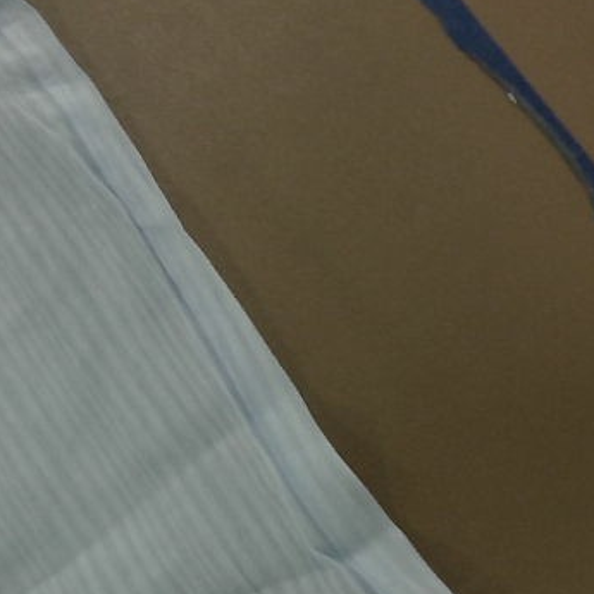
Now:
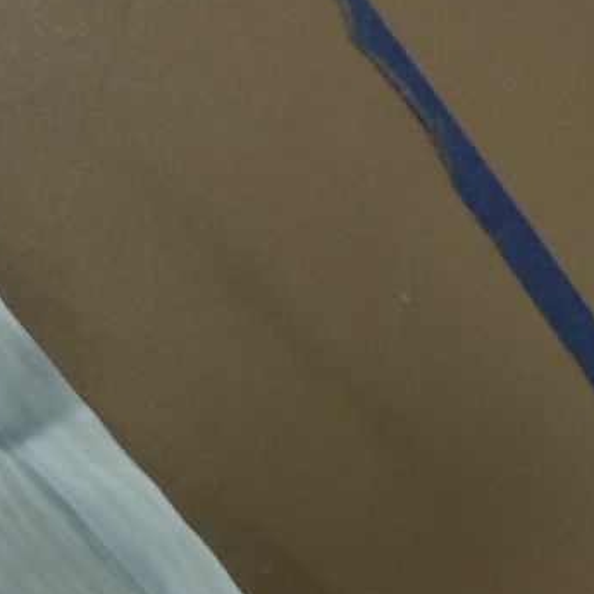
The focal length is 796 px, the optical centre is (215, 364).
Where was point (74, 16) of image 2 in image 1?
[372, 222]
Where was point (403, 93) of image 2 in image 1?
out of view
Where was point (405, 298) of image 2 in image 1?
out of view
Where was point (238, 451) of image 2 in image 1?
[516, 562]
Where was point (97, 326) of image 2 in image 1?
[402, 465]
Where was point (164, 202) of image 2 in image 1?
[449, 366]
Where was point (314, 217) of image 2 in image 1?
[571, 374]
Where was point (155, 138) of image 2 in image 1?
[440, 316]
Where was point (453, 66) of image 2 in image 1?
out of view
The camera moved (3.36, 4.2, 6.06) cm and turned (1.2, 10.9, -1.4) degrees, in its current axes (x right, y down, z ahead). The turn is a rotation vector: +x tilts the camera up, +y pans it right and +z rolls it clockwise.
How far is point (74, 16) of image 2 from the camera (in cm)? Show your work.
Match in image 1: (372, 222)
Lens distortion: small
Corrected for the turn = (372, 222) rotated by (-1.2, -10.9, 1.4) degrees = (221, 244)
Parallax in y = 244 - 16 = 228 px
Pixels from centre = 244 - 364 = -120 px
Depth = (focal length * move down - pixels from centre * move ahead) / parallax = (796 * 4.2 - (-120) * 6.06) / 228 = (3343.2 - (-727.2)) / 228 = 4070.4 / 228 = 17.9 cm
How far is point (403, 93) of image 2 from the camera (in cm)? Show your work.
Match in image 1: out of view, so can't triangulate
Depth by eye: about 18.1 cm
